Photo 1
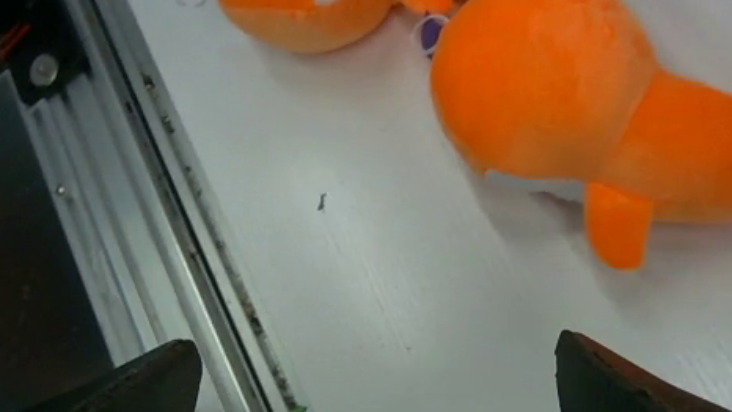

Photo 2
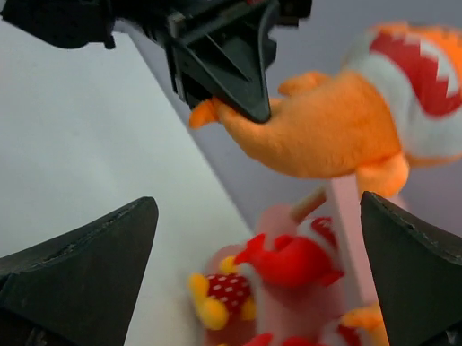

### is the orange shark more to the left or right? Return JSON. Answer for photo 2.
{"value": "right"}

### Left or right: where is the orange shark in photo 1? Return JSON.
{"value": "right"}

